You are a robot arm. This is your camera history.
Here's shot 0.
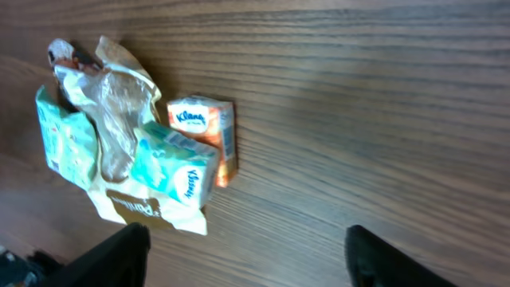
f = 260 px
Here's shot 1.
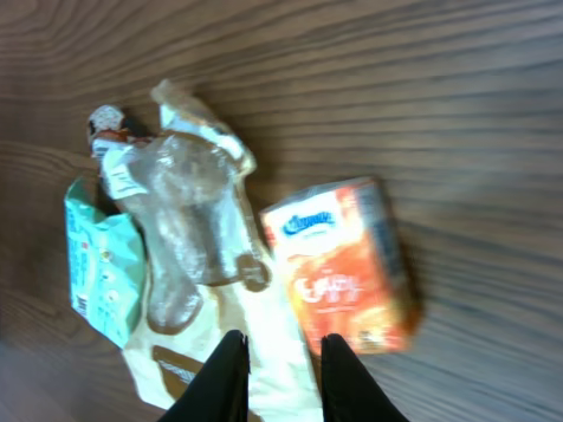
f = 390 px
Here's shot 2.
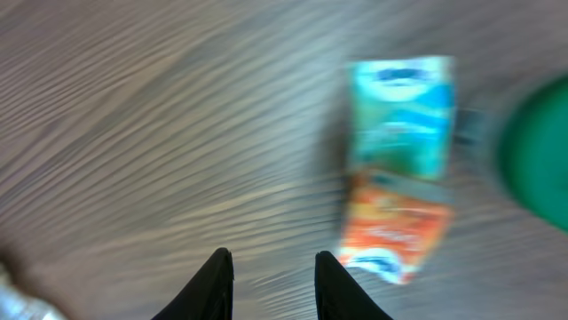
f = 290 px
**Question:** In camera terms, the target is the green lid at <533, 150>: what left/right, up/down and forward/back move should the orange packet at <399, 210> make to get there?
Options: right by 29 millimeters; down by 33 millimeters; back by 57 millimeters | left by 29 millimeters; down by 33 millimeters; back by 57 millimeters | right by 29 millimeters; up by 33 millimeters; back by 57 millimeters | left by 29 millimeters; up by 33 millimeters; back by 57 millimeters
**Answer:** right by 29 millimeters; up by 33 millimeters; back by 57 millimeters

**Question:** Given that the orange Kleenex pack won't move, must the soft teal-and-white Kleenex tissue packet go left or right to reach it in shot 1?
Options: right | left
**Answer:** right

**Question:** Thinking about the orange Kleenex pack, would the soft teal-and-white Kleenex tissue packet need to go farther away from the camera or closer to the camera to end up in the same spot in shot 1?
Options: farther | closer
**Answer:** closer

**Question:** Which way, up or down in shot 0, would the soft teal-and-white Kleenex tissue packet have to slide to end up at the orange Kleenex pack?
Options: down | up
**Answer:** up

